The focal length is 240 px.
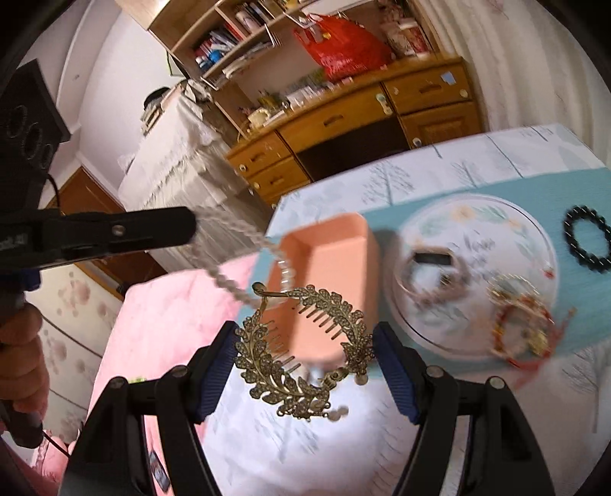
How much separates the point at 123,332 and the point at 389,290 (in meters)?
1.562

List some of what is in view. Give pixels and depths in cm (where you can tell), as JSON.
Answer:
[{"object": "pearl bracelet", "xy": [233, 260]}, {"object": "gold leaf hair comb", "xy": [301, 343], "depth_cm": 25.8}, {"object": "peach tray", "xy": [336, 267], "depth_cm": 29.8}]

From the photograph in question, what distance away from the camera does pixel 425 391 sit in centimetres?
6.3

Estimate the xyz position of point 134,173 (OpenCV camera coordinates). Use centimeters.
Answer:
(-141.2, -72.9, 143.1)

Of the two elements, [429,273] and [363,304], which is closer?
[363,304]

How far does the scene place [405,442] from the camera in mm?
137

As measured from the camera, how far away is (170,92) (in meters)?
0.925

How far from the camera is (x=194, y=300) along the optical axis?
73.3 centimetres

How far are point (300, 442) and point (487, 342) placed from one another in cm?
20.0

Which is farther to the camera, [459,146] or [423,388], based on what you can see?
[459,146]

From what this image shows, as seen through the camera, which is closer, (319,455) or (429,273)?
(319,455)

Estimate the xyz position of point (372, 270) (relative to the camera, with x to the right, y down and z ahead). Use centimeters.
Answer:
(6.8, 0.8, 23.4)

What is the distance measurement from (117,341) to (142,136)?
151.2 cm

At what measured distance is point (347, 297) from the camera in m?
0.261

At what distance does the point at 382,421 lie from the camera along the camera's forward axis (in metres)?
0.161

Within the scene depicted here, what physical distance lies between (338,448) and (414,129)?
0.984 metres

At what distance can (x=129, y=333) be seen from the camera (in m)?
1.003

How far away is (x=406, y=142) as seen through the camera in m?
0.807
